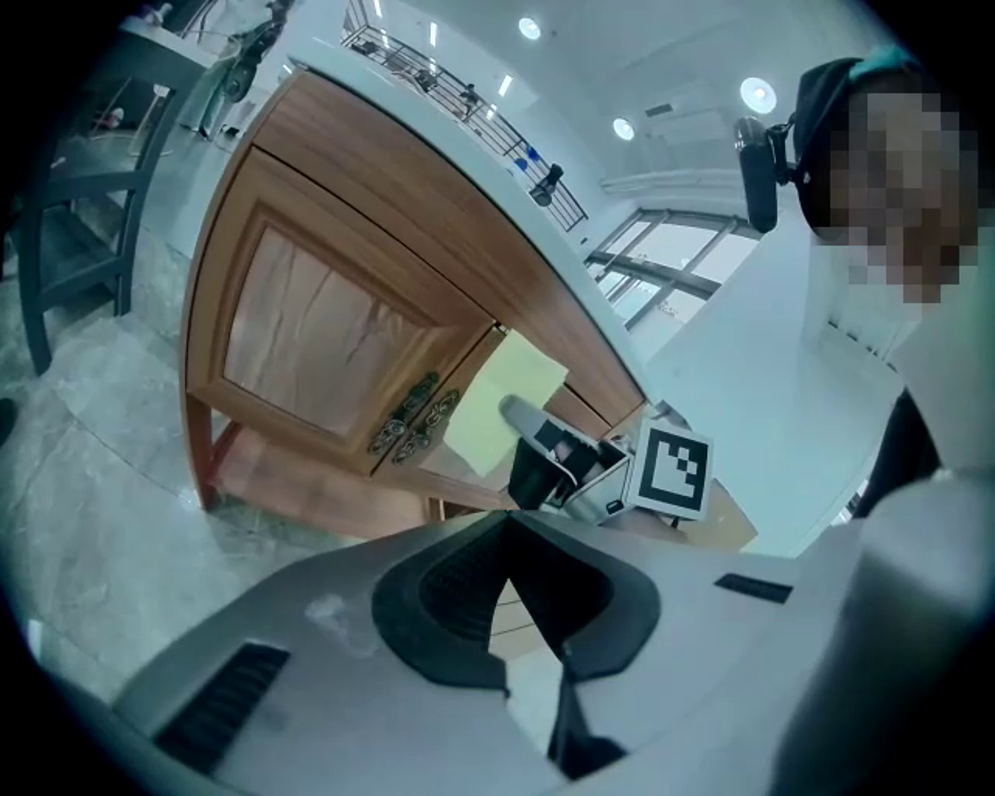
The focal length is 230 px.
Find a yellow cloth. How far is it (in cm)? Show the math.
Location: (516, 369)
Edge pixels: (460, 455), (540, 352)
Span in the image = sqrt((540 - 460)^2 + (455 - 352)^2) = 130 px
True span: about 13.7 cm
Distance = focal length * true span / span in the image = 230 * 13.7 / 130 = 24.2 cm
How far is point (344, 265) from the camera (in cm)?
15.7
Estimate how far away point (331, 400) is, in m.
0.227
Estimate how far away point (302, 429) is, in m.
0.231
